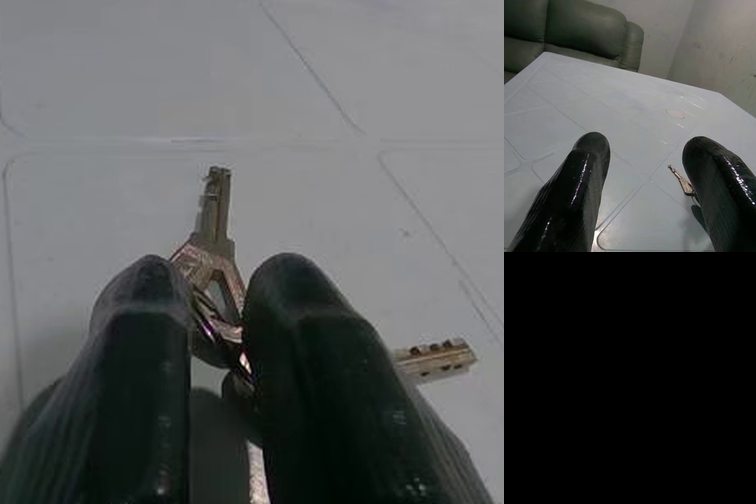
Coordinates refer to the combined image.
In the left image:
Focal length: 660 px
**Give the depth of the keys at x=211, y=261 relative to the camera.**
about 5.5 inches

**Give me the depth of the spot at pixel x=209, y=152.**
about 6.8 inches

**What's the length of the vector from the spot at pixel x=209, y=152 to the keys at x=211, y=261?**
about 1.7 inches

